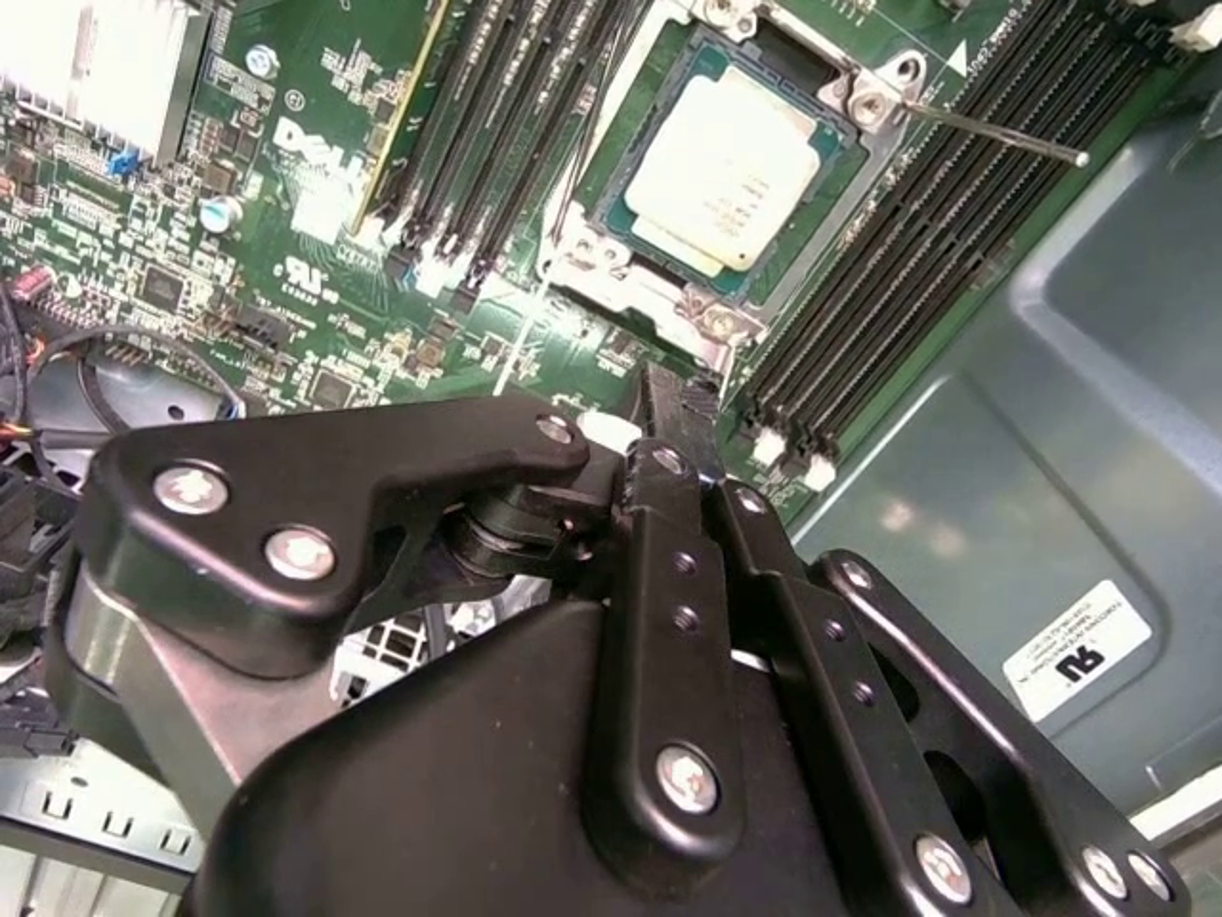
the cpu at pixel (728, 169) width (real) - 42 mm
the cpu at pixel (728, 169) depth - 202 mm
